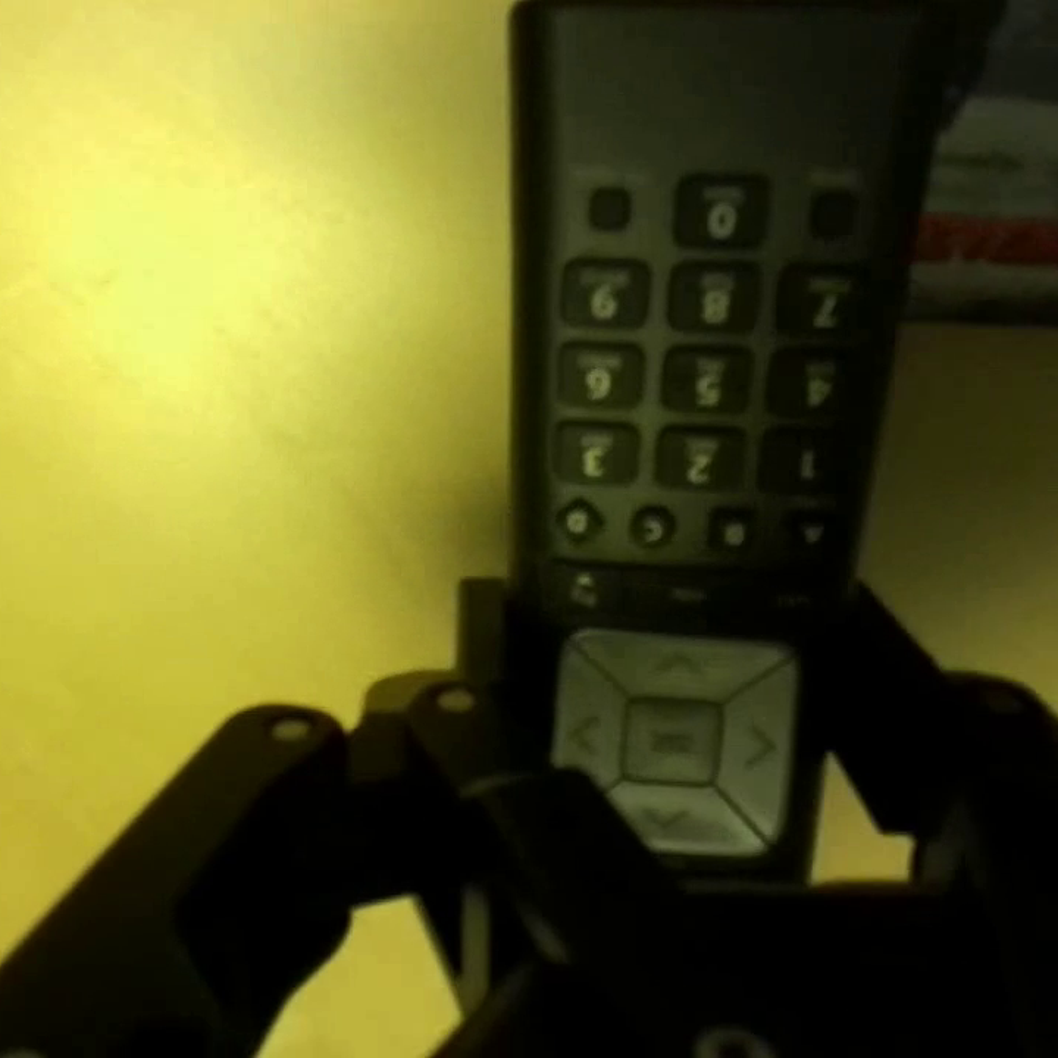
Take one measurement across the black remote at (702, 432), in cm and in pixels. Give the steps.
Physical size: about 4.4 cm
Opposite edges: (515, 432), (876, 432)
Size in the image = 876 - 515 = 361 px
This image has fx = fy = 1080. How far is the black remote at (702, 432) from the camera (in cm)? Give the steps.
Distance from the camera = focal length * physical size / size in the image = 1080 * 4.4 / 361 = 13.2 cm
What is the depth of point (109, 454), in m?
0.200
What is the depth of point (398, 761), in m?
0.121
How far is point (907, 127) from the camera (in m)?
0.118
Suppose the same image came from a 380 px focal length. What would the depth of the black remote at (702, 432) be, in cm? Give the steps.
Distance from the camera = focal length * physical size / size in the image = 380 * 4.4 / 361 = 4.6 cm
